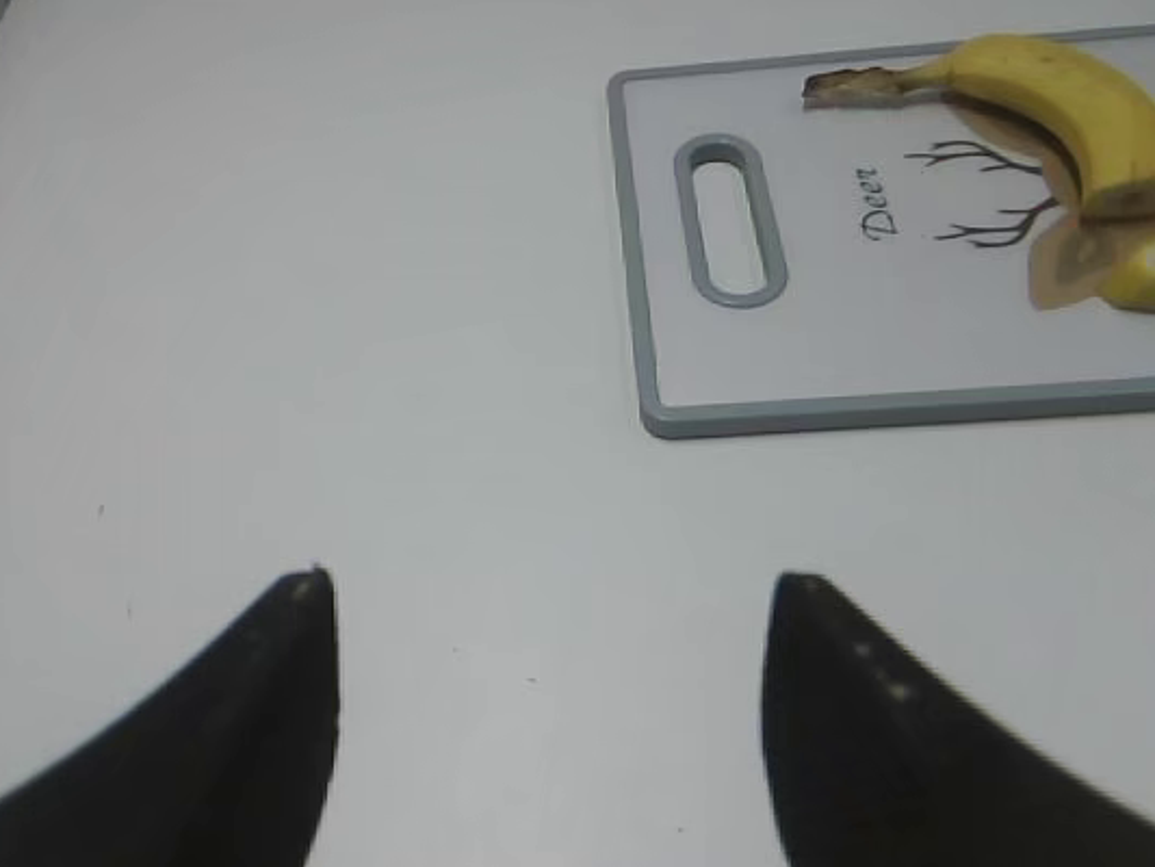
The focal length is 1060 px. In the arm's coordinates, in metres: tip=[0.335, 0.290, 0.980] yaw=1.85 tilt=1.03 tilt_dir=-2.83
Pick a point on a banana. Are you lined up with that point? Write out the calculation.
Banana: pixel (1082, 100)
Where the gripper would land, going straight down: below the image
Offset right in the image ≈ 0.223 m
Offset up in the image ≈ 0.327 m
Image right, in the arm's axes = (cos(yaw), sin(yaw)) = (cos(1.85), sin(1.85)) = (-0.276, 0.961)
Image up, in the arm's axes = (-sin(yaw), cos(yaw)) = (-0.961, -0.276)
Move = offset right · image right + offset up · image up = 0.223 · (-0.276, 0.961) + 0.327 · (-0.961, -0.276) = (-0.376, 0.124) m
New position = tip + move = (0.335, 0.290) + (-0.376, 0.124) = (-0.041, 0.414) m
Distance to move = √((-0.376)² + 0.124²) = 0.396 m
Lined up (within 0.02 m)? 0.396 ≥ 0.02, so no
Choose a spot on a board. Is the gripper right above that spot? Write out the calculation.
Board: pixel (848, 347)
Where the gripper would land, going straight down: below the image
Offset right in the image ≈ 0.111 m
Offset up in the image ≈ 0.220 m
Image right, in the arm's axes = (cos(yaw), sin(yaw)) = (cos(1.85), sin(1.85)) = (-0.276, 0.961)
Image up, in the arm's axes = (-sin(yaw), cos(yaw)) = (-0.961, -0.276)
Move = offset right · image right + offset up · image up = 0.111 · (-0.276, 0.961) + 0.220 · (-0.961, -0.276) = (-0.242, 0.046) m
New position = tip + move = (0.335, 0.290) + (-0.242, 0.046) = (0.093, 0.336) m
Distance to move = √((-0.242)² + 0.046²) = 0.246 m
Lined up (within 0.02 m)? 0.246 ≥ 0.02, so no
